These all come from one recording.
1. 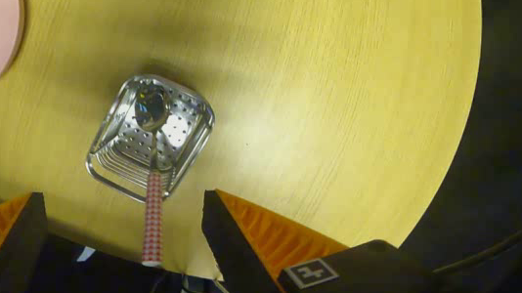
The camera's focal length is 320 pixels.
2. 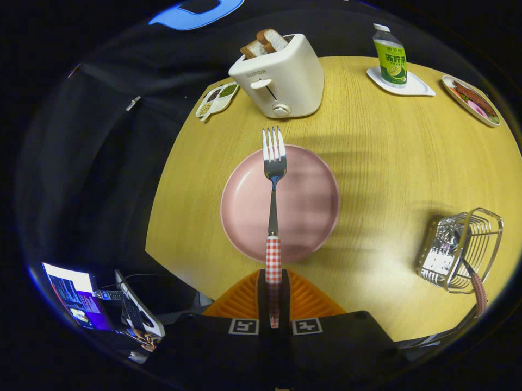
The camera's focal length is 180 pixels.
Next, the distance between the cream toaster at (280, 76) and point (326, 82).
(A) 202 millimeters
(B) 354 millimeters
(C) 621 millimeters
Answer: (A) 202 millimeters
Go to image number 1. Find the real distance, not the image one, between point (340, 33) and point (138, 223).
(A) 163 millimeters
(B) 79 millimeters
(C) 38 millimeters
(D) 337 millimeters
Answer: (D) 337 millimeters
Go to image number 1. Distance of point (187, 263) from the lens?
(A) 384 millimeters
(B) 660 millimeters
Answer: (A) 384 millimeters
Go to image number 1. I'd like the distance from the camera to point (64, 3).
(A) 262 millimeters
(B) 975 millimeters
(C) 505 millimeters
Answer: (A) 262 millimeters
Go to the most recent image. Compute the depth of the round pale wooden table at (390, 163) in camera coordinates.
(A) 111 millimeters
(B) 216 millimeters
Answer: (B) 216 millimeters
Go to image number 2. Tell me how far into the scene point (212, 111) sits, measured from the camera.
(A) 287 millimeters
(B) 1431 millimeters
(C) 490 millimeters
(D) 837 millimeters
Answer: (C) 490 millimeters
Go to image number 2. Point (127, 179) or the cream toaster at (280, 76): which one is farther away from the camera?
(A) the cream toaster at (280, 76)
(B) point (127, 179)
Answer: (B) point (127, 179)
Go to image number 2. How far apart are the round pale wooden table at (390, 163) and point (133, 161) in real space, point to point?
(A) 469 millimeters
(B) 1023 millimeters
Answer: (B) 1023 millimeters
